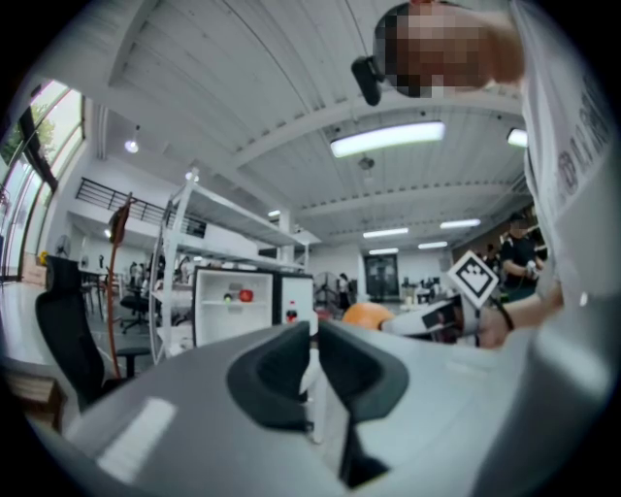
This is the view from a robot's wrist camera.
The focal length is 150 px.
Operator: The surface at (196, 215) — depth? I need it in meters.
Robot: 1.34
Operator: Give me the depth of the surface at (397, 189). I need it in meters.
Robot: 2.52
Operator: Pick the farther one: the surface at (223, 223) or the surface at (384, 189).
Robot: surface at (384, 189)
Operator: how far away is the surface at (381, 328) from the camera in this shot
I need it in meters.
Robot: 0.17
Operator: Compared with the surface at (361, 150), is the surface at (369, 267) closer to the camera? Reply YES or NO.
Robot: NO.
Operator: Find the real distance, not the image one, between the surface at (369, 267) and the surface at (381, 328). I need it in meters.
Robot: 5.38
